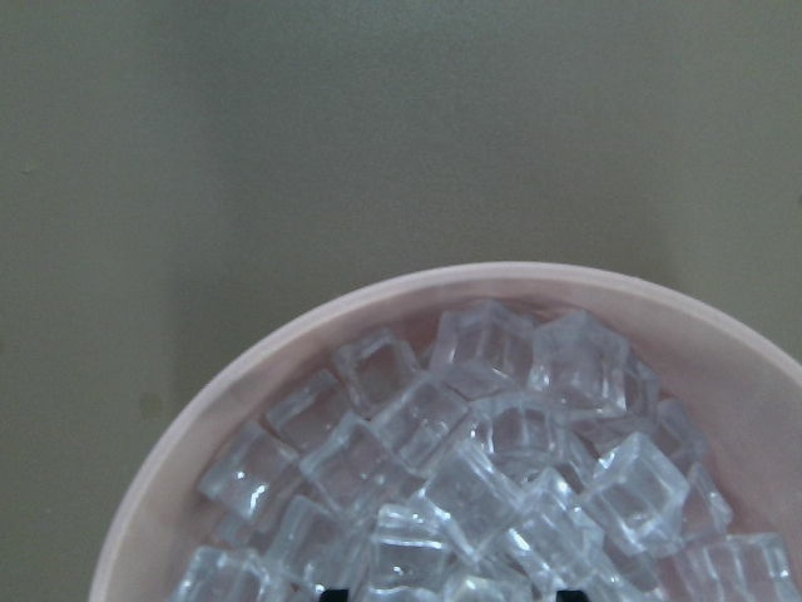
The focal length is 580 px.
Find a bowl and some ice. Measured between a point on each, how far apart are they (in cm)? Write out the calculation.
Bowl: at (739, 385), depth ≈ 14.9 cm
Ice: at (377, 364), depth ≈ 17.7 cm
Gap in the image plane ≈ 9.5 cm
Depth gap = 17.7 − 14.9 = 2.8 cm
Straight-line distance = √(gap in the image plane² + depth gap²) = √(9.5² + 2.8²) = 9.9 cm
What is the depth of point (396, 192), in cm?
22.7
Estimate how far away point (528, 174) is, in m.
0.227
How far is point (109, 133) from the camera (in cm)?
22.7
